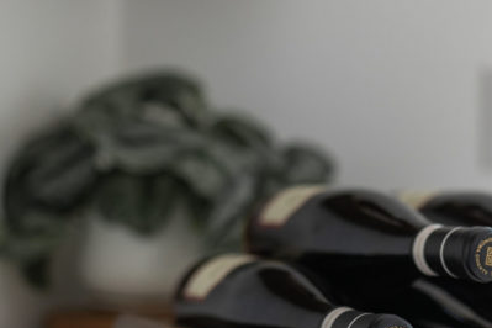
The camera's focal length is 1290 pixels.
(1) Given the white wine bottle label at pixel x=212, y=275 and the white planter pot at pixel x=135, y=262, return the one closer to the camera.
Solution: the white wine bottle label
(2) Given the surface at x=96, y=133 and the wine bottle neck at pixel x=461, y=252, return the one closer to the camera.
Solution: the wine bottle neck at pixel x=461, y=252
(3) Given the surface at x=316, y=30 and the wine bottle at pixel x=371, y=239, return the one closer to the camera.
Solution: the wine bottle at pixel x=371, y=239
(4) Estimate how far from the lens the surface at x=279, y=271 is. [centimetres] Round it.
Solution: approx. 94 centimetres
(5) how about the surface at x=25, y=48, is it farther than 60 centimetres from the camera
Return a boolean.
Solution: true
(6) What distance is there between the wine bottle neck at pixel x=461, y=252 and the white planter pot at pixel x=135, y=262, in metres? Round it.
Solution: approx. 0.60 metres
